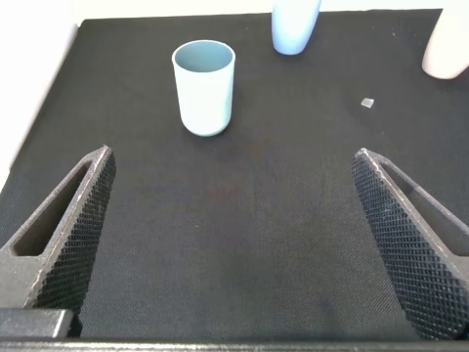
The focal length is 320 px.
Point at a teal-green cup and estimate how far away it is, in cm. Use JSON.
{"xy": [204, 85], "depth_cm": 34.4}
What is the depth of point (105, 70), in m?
0.533
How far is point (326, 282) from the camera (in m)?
0.284
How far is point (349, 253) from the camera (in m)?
0.300
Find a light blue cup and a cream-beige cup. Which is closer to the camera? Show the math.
Light blue cup: pixel (294, 27), depth ≈ 49.1 cm
Cream-beige cup: pixel (455, 41), depth ≈ 43.0 cm
Comparison: 43.0 < 49.1
Closer to the camera: cream-beige cup
